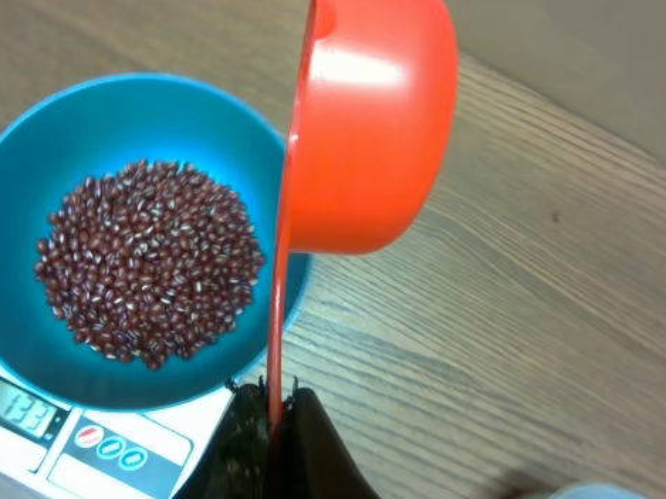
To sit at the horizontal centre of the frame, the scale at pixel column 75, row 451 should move right.
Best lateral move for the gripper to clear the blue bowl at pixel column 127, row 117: right.
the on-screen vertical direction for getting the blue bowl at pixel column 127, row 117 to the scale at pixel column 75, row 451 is down
